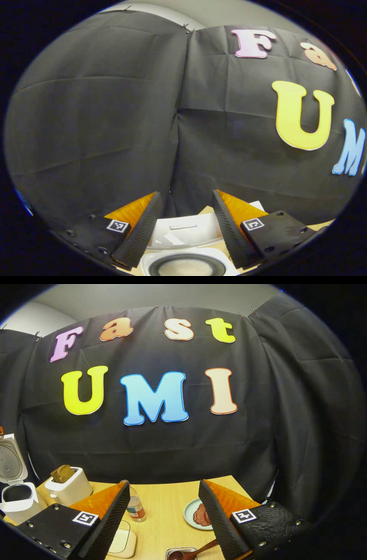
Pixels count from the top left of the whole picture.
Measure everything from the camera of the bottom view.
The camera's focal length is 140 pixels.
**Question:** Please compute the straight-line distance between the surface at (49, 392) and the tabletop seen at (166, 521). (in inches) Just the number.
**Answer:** 39.2

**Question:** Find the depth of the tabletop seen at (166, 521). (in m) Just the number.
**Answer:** 0.378

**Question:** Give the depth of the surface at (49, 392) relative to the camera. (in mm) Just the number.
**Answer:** 522

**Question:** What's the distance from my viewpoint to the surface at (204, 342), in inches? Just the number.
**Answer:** 29.4

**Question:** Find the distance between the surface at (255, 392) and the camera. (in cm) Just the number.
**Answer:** 76.6

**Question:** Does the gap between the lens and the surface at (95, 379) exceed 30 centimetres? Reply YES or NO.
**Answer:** YES

